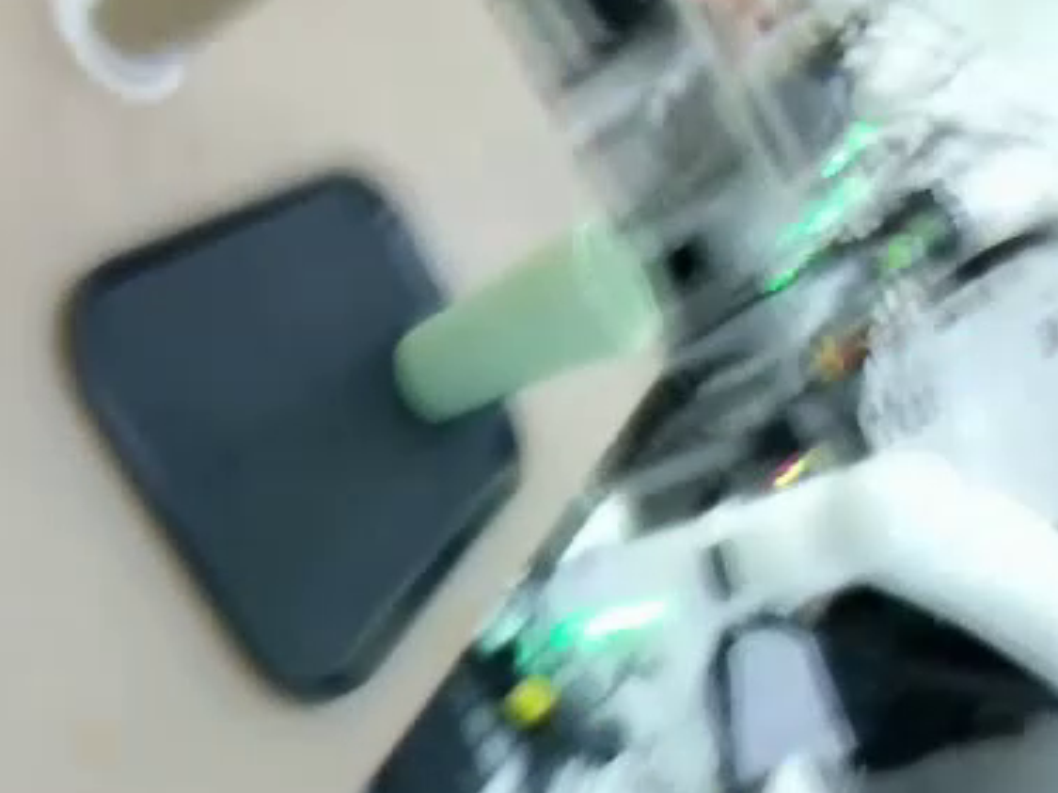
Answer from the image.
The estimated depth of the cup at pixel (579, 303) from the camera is 59.8 cm.
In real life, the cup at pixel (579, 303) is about 17.8 cm long.
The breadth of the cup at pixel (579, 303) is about 7.0 cm.
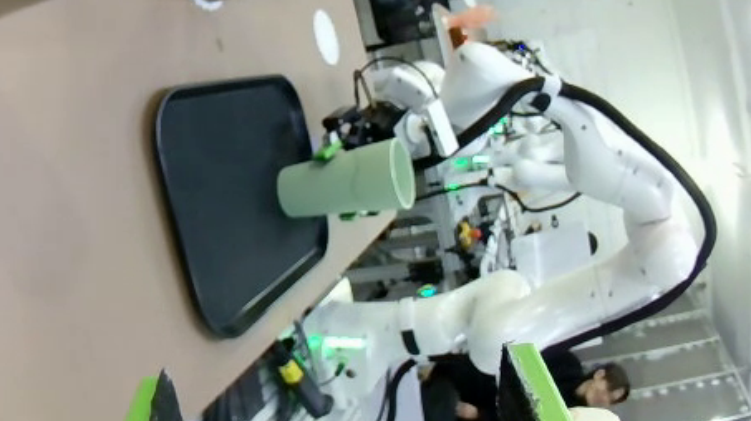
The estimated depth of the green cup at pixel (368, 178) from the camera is 71.7 cm.
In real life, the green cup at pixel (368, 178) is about 17.5 cm long.
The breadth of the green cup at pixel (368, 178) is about 7.4 cm.
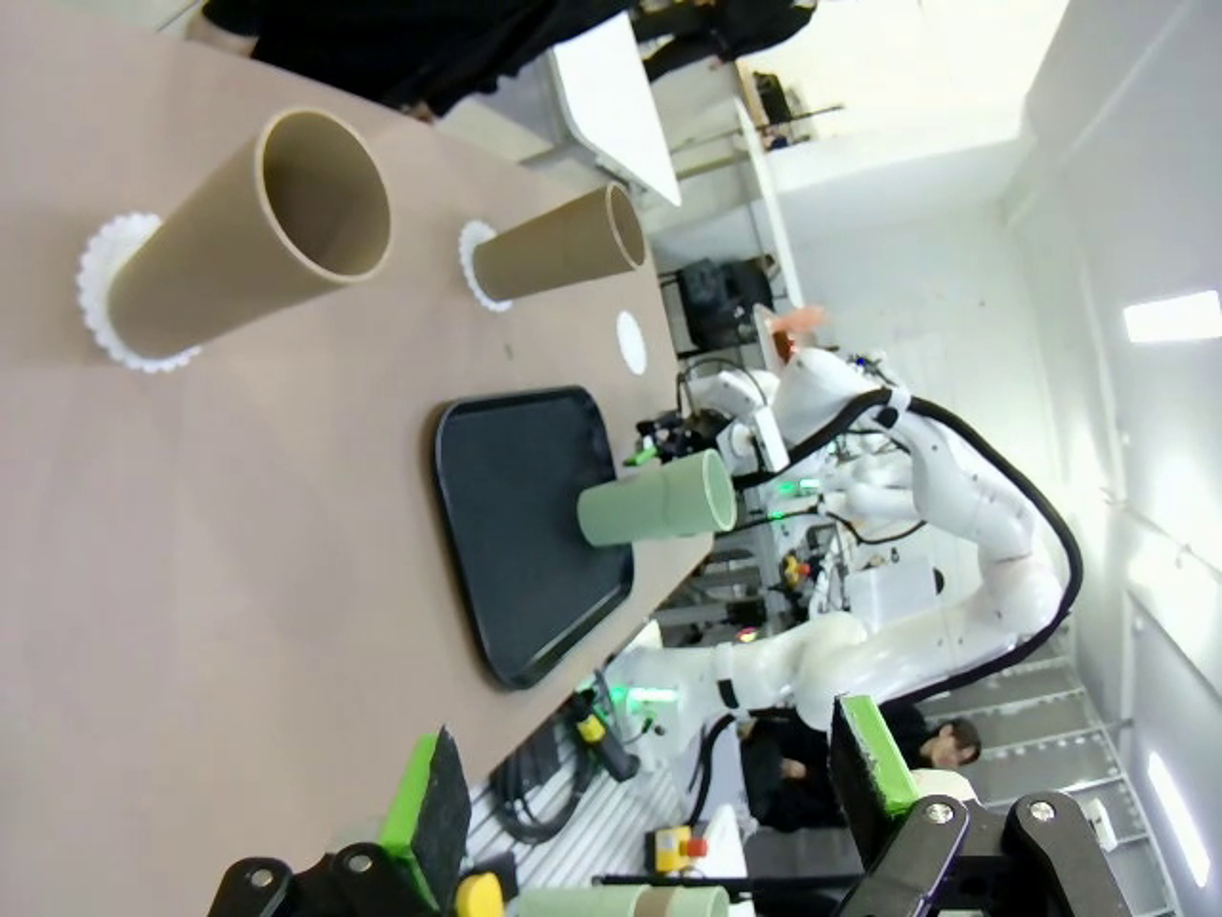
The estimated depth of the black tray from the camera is 67.4 cm.
